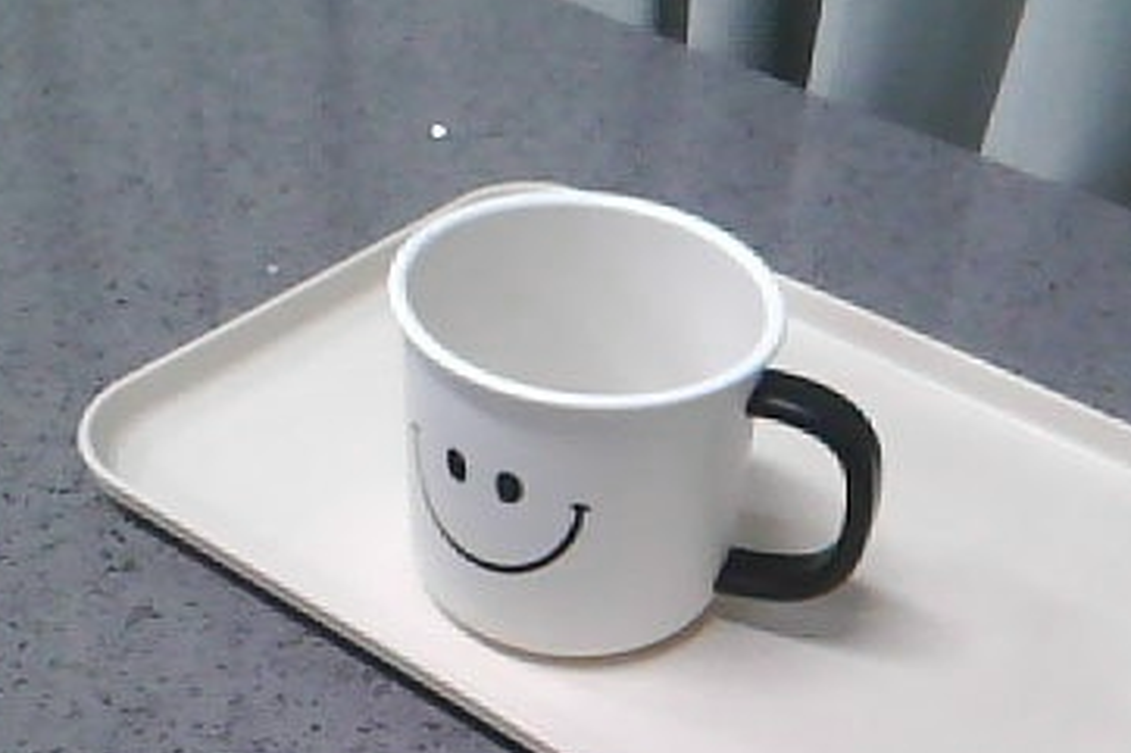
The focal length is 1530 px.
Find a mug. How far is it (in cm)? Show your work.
Pixel: (595, 332)
Edges: (617, 193), (659, 638)
Size in the image = sqrt((659 - 617)**2 + (638 - 193)**2) = 447 px
Real size ~ 11.5 cm
Depth = focal length * real size / size in the image = 1530 * 11.5 / 447 = 39.4 cm
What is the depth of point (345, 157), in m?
0.590
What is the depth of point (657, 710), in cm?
38.7
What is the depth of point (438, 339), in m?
0.383
